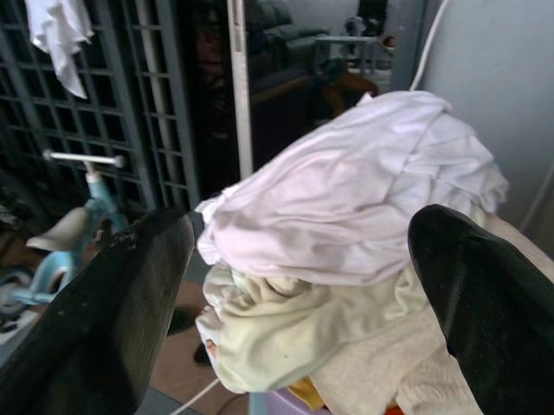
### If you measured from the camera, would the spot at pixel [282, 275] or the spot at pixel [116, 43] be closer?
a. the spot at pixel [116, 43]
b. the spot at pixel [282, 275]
b

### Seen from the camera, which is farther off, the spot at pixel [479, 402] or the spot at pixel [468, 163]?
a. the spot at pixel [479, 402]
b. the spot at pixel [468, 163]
b

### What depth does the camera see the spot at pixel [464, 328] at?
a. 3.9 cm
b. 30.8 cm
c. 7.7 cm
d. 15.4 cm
c

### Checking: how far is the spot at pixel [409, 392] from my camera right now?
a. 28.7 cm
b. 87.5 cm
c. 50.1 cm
a

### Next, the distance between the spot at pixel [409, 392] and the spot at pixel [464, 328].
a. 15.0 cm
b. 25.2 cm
b

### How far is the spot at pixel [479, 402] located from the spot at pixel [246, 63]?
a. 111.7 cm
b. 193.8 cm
a

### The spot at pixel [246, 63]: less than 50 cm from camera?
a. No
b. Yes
a

